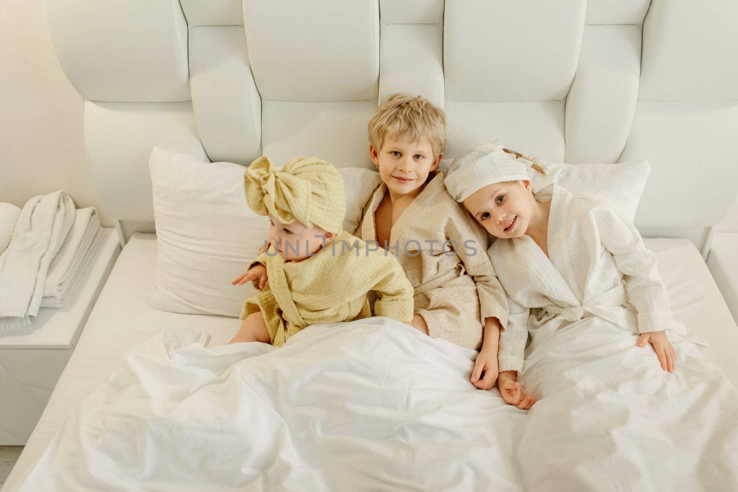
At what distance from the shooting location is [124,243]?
71.4 inches

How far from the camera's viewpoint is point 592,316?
4.13 feet

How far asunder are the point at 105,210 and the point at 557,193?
1.47m

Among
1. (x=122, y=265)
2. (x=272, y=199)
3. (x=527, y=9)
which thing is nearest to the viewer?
(x=272, y=199)

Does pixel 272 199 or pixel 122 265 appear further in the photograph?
pixel 122 265

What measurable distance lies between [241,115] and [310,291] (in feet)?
1.94

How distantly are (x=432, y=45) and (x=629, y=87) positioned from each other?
52cm

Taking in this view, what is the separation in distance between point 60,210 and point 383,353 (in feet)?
4.01

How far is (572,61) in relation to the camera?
1.37 metres

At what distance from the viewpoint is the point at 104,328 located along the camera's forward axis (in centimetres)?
146

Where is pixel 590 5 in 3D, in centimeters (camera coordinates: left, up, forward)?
(-55, 60, 136)

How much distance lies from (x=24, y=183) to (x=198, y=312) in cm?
86

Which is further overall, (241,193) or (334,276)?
(241,193)

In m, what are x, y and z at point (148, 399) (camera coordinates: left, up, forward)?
(0.43, -0.30, 1.06)

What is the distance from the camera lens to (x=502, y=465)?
3.28 ft

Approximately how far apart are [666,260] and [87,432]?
59.9 inches

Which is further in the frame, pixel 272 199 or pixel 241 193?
pixel 241 193

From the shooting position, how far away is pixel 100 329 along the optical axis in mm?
1452

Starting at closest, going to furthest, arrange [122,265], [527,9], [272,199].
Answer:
[272,199], [527,9], [122,265]

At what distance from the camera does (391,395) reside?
106 centimetres

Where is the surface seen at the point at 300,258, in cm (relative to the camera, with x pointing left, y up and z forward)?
(15, -3, 115)

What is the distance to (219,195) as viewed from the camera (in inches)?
56.9

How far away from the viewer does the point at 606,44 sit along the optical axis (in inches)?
55.1
